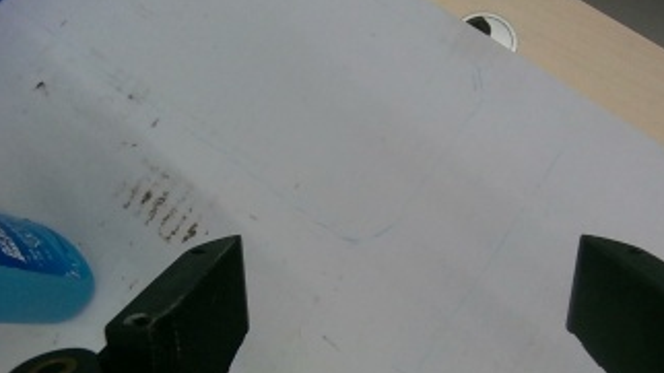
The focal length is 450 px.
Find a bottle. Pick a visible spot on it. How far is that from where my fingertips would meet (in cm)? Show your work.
Where the fingertips would meet: at (401, 262), depth ≈ 11.2 cm
Bottle: at (3, 279), depth ≈ 24.3 cm
Forward = object depth - fingertip depth = 24.3 - 11.2 = 13.1 cm
Right of the fingertips ≈ -20.8 cm
Down from the fingertips ≈ 1.7 cm
Straight-line distance = √(forward² + right² + down²) = √(13.1² + (-20.8)² + 1.7²) = 24.6 cm
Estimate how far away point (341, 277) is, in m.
0.322
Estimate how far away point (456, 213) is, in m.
0.330
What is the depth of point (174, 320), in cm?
7.0
